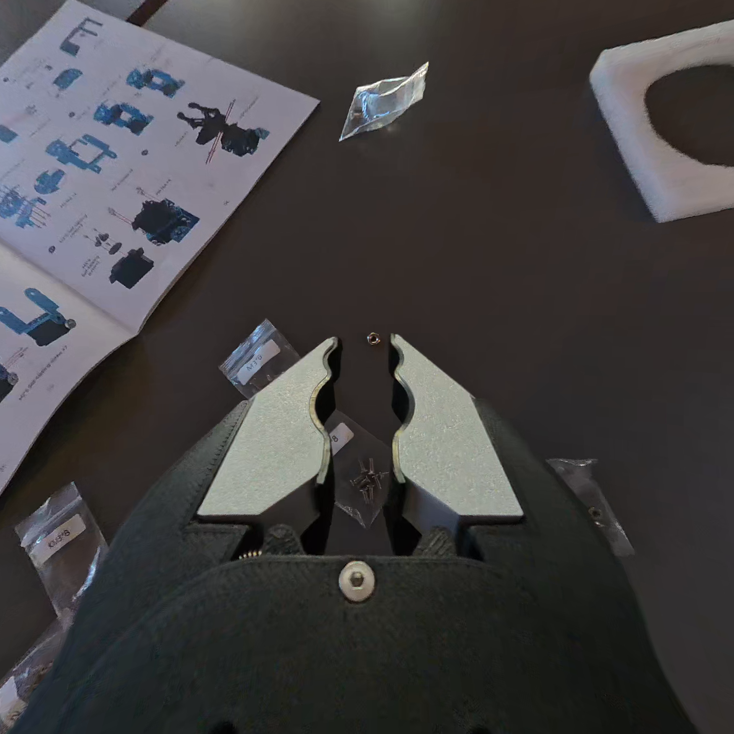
Comparing the open instruction booklet at (x=119, y=179) with the white foam block at (x=655, y=131), the object at greater depth is the open instruction booklet.
The estimated depth of the dark table at (x=496, y=278) from the camera is 7 inches.
Measured in 3D, the distance from the white foam block at (x=655, y=131) to point (x=284, y=461) is 11 inches.
The small metal hex nut at (x=374, y=338) has a depth from the camera of 7 inches.
The camera sees point (x=538, y=223) at a depth of 7 inches.
